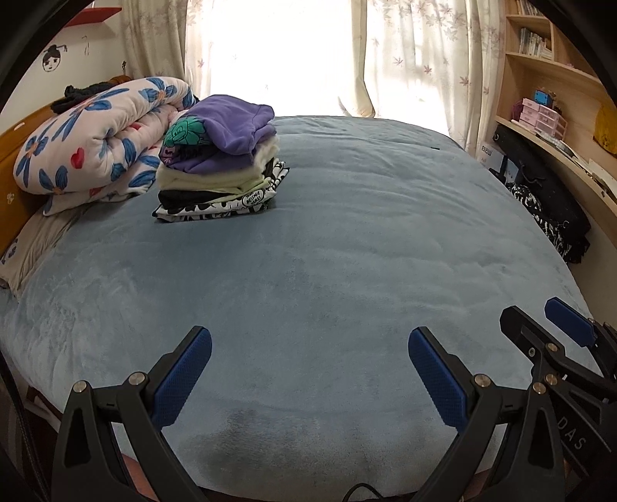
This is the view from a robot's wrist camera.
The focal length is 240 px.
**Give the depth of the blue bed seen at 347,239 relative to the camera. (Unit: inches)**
Roughly 15.6 inches.

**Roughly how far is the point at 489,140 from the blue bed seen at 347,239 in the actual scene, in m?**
About 1.410 meters.

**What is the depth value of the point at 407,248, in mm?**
Close to 385 millimeters.

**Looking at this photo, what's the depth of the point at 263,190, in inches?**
Maybe 18.2 inches.

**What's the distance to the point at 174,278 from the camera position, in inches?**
It's 12.9 inches away.

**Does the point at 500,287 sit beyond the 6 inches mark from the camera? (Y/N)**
Y.

